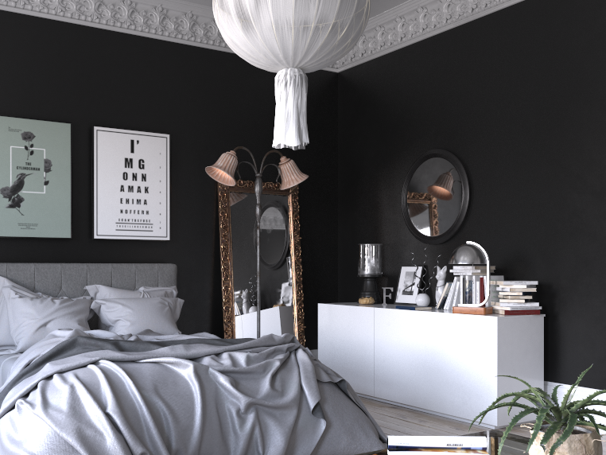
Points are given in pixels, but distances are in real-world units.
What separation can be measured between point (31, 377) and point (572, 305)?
13.2 ft

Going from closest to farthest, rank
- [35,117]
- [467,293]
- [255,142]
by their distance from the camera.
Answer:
[467,293] < [35,117] < [255,142]

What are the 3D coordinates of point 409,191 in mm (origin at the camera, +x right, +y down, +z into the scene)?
(1080, -363, 7172)

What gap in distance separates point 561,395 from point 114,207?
4302mm

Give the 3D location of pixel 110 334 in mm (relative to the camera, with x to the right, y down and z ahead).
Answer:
(-1473, 820, 5354)

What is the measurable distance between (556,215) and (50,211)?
14.4 ft

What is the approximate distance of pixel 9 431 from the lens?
3.81m

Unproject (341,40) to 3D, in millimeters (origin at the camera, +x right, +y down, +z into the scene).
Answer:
(183, -891, 3424)

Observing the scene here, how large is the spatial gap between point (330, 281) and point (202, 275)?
1.63 metres

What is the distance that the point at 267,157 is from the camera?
773cm

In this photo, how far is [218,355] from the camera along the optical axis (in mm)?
4659

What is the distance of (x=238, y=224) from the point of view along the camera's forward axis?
7418mm

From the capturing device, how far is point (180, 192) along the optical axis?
715 centimetres

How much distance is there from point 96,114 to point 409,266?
3.39 metres

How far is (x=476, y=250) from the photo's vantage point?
18.6 feet

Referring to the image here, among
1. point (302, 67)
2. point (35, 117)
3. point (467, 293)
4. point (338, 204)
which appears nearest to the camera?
point (302, 67)

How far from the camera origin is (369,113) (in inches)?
307

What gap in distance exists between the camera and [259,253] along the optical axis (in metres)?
6.83

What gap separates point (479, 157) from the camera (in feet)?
21.2

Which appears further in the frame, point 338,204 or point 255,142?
point 338,204

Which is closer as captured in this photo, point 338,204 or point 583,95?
point 583,95

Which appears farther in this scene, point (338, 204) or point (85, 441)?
point (338, 204)

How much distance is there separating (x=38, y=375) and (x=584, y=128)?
4356mm
